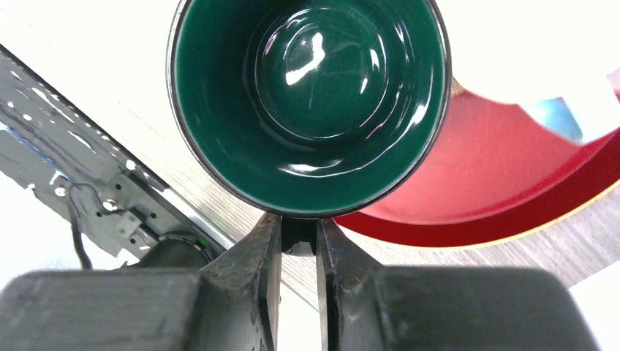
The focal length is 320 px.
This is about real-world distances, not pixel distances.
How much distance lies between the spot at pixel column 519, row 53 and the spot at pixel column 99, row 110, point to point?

11.9 inches.

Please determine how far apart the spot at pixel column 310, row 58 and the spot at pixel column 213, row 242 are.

8.6 inches.

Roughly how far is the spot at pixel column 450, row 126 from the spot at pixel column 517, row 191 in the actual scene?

3.0 inches.

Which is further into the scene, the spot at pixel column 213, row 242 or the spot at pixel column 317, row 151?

The spot at pixel column 213, row 242.

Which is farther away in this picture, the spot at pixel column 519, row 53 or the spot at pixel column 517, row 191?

The spot at pixel column 517, row 191.

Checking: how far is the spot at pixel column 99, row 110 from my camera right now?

10.7 inches.

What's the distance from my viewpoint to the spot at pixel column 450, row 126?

9.4 inches.

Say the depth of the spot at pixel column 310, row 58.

5.6 inches.

